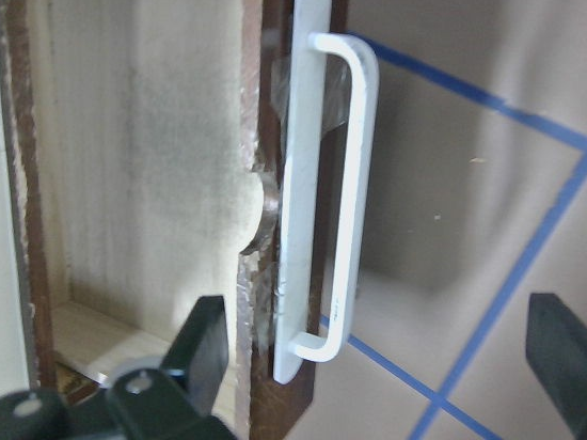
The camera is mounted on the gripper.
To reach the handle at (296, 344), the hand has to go left.
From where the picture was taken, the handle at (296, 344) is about 26 cm away.
